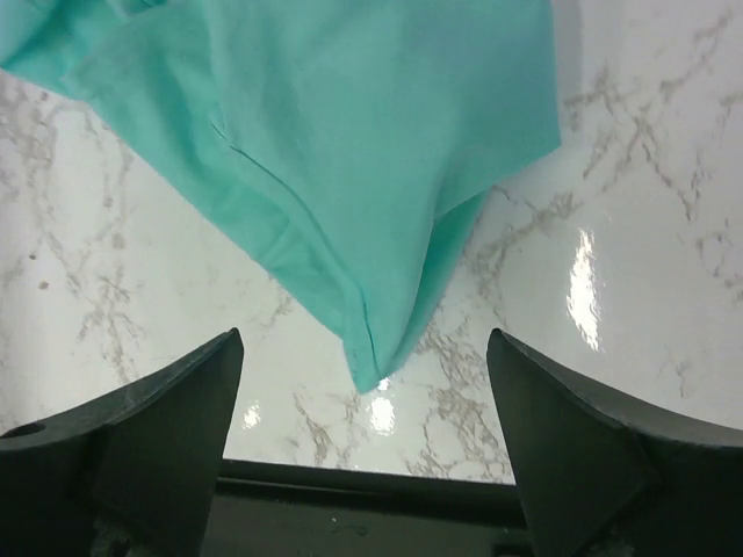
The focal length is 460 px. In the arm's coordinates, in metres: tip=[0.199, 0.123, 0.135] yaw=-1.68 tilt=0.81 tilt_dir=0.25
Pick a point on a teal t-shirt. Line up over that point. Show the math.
Teal t-shirt: pixel (348, 139)
Going straight down, the gripper lands at: (437, 291)
Gap right in the picture ≈ -0.034 m
Gap up in the picture ≈ 0.079 m
Picture right, in the arm's axes = (cos(yaw), sin(yaw)) = (cos(-1.68), sin(-1.68)) = (-0.109, -0.994)
Picture up, in the arm's axes = (-sin(yaw), cos(yaw)) = (0.994, -0.109)
Move = gap right × picture right + gap up × picture up = -0.034 × (-0.109, -0.994) + 0.079 × (0.994, -0.109) = (0.082, 0.025) m
Goal = tip + move = (0.199, 0.123) + (0.082, 0.025) = (0.281, 0.148) m
Distance to move = √(0.082² + 0.025²) = 0.086 m
Already lined up (within 0.02 m)? 0.086 ≥ 0.02, so no
